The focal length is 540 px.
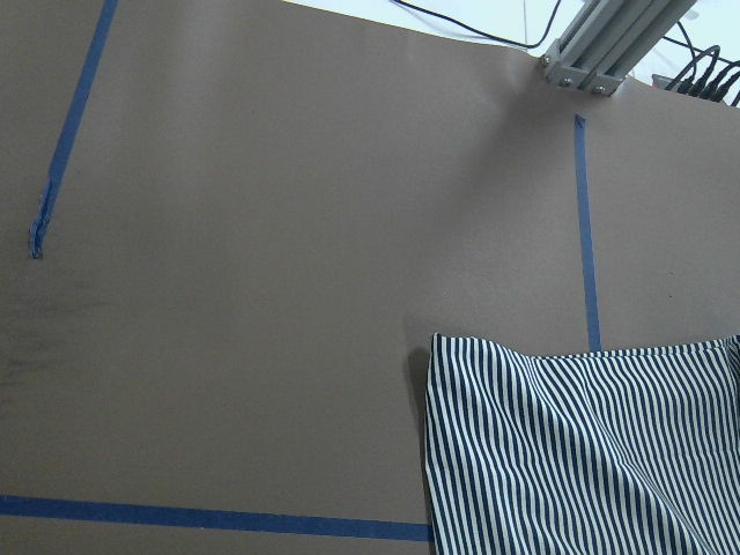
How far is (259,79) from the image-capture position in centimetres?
42.3

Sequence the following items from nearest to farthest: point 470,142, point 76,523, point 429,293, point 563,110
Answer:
1. point 76,523
2. point 429,293
3. point 470,142
4. point 563,110

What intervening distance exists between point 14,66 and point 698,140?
1.889ft

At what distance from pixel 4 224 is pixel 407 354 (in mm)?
277

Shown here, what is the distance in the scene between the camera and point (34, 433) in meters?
0.309

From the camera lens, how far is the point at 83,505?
30.2cm

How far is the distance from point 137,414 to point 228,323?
77 mm

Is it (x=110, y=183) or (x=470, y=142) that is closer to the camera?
(x=110, y=183)

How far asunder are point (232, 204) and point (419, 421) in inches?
7.84

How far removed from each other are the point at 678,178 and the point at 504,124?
168 millimetres

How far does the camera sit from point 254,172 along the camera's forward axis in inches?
15.56

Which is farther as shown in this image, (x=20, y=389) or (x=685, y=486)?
(x=685, y=486)

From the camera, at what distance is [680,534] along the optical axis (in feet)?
1.155

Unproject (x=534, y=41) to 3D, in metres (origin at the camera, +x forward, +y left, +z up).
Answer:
(0.650, -0.199, 0.290)

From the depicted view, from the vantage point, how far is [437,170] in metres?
0.429

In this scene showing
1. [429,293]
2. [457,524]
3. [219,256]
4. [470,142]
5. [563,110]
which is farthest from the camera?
[563,110]

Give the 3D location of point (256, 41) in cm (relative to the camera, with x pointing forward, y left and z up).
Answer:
(43.4, 9.3, 19.4)

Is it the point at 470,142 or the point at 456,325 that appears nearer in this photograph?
the point at 456,325

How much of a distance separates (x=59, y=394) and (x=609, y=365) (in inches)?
14.71

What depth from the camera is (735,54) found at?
721 mm

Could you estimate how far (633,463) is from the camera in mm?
376

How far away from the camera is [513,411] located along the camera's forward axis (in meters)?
0.369

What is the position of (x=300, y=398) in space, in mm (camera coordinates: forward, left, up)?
(347, 46, -76)
